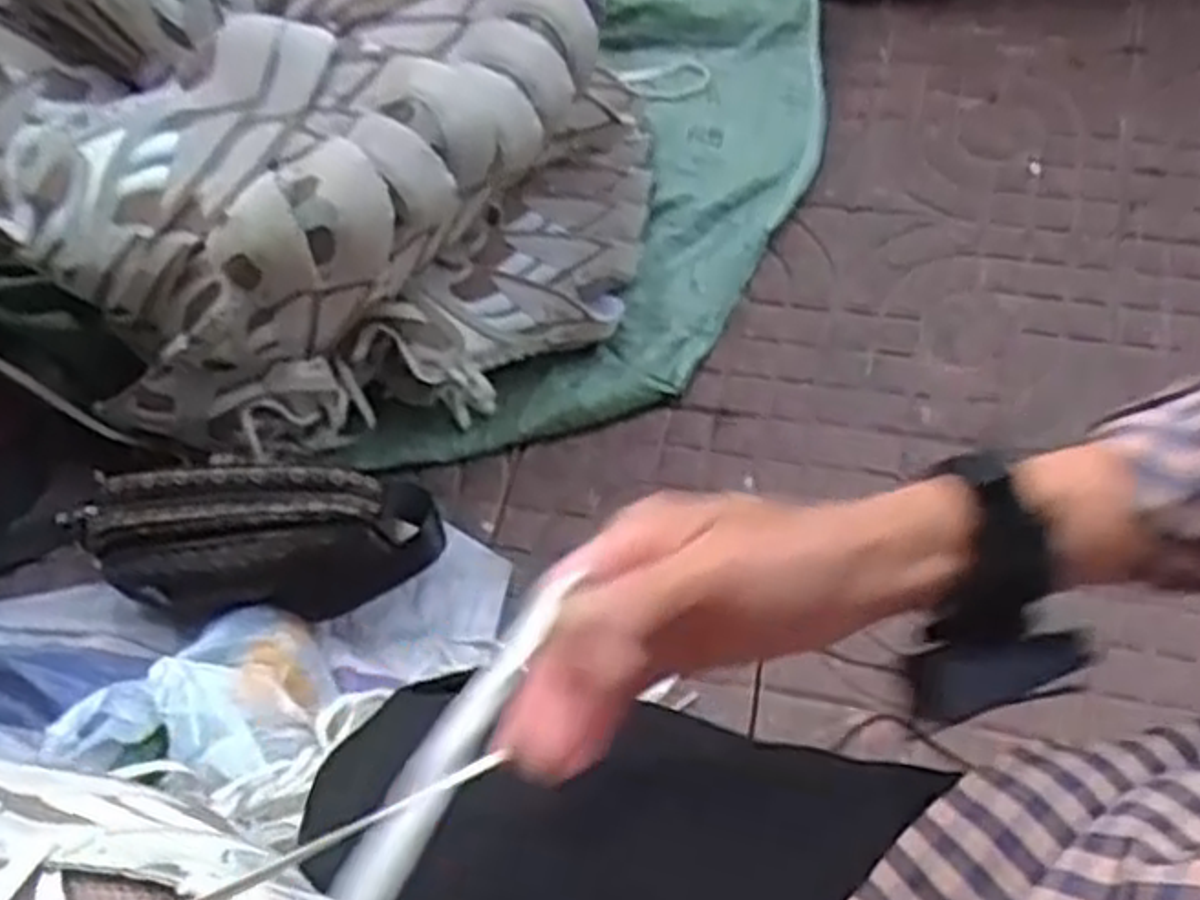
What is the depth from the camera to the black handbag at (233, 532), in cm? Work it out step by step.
Opposite edges: (67, 541), (446, 541)
Actual size across the line of sight: about 29.7 cm
Apparent size = 446 - 67 = 379 px
Focal length: about 1150 px
Depth = focal length * actual size / apparent size = 1150 * 29.7 / 379 = 90.1 cm
